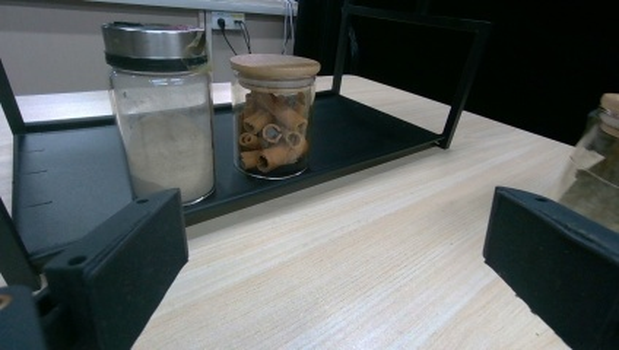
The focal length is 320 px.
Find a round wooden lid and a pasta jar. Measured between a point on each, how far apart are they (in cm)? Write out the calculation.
Round wooden lid: at (259, 66), depth ≈ 26.9 cm
Pasta jar: at (273, 91), depth ≈ 27.7 cm
Offset across the image ≈ 2.2 cm
Depth offset = 27.7 - 26.9 = 0.8 cm
Straight-line distance = √(offset across the image² + depth offset²) = √(2.2² + 0.8²) = 2.3 cm
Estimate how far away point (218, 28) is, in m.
1.579
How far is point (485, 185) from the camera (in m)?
0.369
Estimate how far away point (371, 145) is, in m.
0.434
